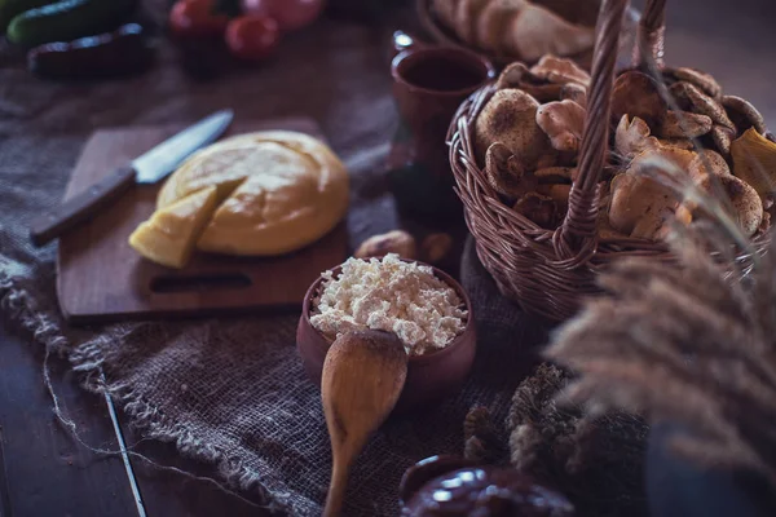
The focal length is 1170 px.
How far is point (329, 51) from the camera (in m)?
1.33
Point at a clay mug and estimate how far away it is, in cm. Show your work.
Pixel: (428, 122)
Opposite edges: (420, 216), (436, 45)
Size in pixels = √((436 - 420)² + (216 - 45)²) = 172 px
Physical size ≈ 14.6 cm
Depth = focal length × physical size / size in pixels = 1170 × 14.6 / 172 = 99.3 cm
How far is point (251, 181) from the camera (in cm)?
97.6
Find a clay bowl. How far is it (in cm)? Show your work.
Pixel: (419, 367)
Opposite edges: (296, 336), (471, 366)
Size in pixels = √((471 - 296)² + (366 - 336)²) = 178 px
Physical size ≈ 12.2 cm
Depth = focal length × physical size / size in pixels = 1170 × 12.2 / 178 = 80.2 cm
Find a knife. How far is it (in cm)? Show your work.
Pixel: (128, 177)
Opposite edges: (30, 237), (232, 115)
Size in pixels = √((232 - 30)² + (237 - 115)²) = 236 px
Physical size ≈ 20.9 cm
Depth = focal length × physical size / size in pixels = 1170 × 20.9 / 236 = 103.6 cm
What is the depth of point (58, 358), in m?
0.89
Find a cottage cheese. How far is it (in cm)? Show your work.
Pixel: (389, 303)
Opposite edges: (321, 292), (466, 316)
Size in pixels = √((466 - 321)² + (316 - 292)²) = 147 px
Physical size ≈ 10.2 cm
Depth = focal length × physical size / size in pixels = 1170 × 10.2 / 147 = 81.2 cm
